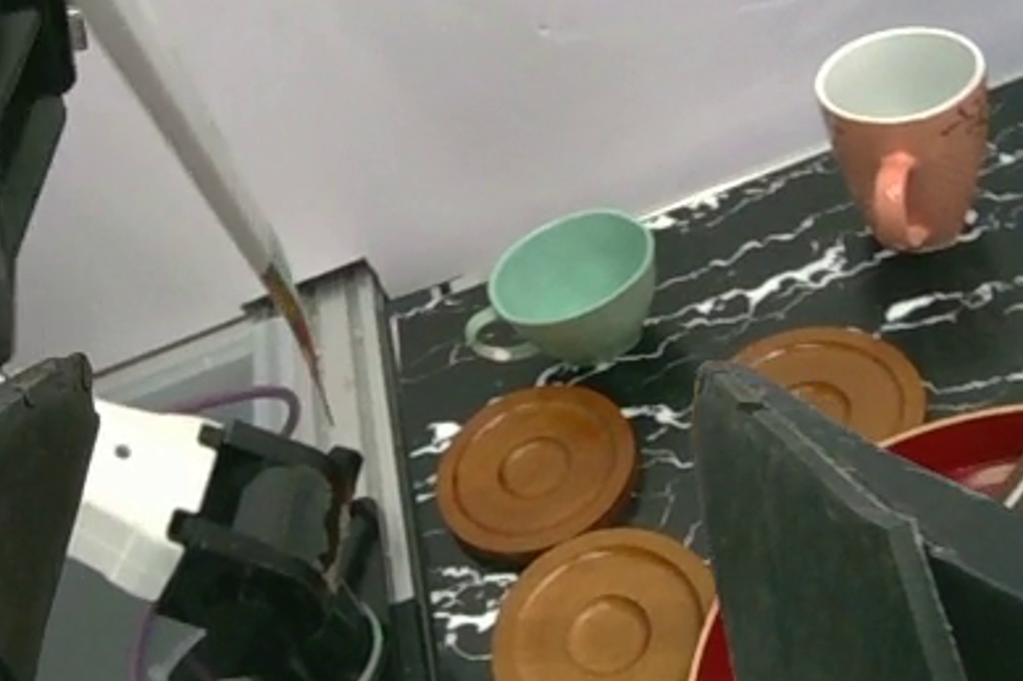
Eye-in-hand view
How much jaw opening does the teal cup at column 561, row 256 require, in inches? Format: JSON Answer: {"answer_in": 3.7}
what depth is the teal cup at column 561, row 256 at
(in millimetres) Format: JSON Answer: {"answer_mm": 667}
